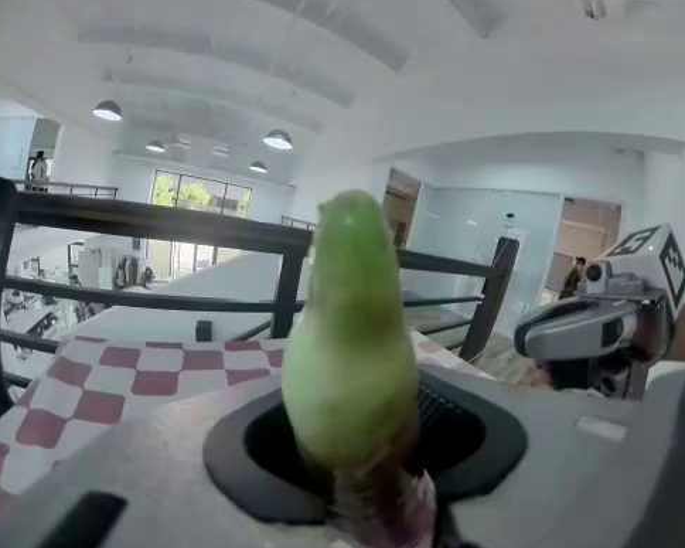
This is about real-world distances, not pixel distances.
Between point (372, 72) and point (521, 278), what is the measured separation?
161.56 inches

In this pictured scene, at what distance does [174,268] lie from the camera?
5277 millimetres

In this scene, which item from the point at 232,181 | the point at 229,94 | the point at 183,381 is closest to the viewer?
the point at 183,381

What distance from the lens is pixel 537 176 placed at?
7.199 ft

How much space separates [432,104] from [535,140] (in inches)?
52.83

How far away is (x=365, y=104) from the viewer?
3.19 m

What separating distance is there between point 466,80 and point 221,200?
19.529ft

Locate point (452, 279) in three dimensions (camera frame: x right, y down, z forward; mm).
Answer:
(2124, 120, 3851)

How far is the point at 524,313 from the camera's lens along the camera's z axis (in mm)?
2696

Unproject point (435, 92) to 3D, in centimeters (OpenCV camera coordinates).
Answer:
(110.2, -221.1, 197.4)

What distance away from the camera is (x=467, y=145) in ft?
5.94

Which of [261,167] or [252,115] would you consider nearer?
[252,115]

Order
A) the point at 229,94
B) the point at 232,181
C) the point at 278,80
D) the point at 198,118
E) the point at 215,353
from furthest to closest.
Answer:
1. the point at 232,181
2. the point at 198,118
3. the point at 229,94
4. the point at 278,80
5. the point at 215,353

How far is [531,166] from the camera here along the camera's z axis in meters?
2.06

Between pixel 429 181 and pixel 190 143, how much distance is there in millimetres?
5917

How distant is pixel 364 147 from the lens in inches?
125.55

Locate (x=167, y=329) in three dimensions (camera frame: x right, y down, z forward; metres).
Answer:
(-1.548, 0.496, 1.595)

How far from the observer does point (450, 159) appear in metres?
2.90

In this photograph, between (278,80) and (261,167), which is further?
(261,167)

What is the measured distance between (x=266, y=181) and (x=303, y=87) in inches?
117.98

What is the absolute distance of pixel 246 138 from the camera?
488.4 cm

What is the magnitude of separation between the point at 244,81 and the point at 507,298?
6114mm

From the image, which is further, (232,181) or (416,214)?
(232,181)
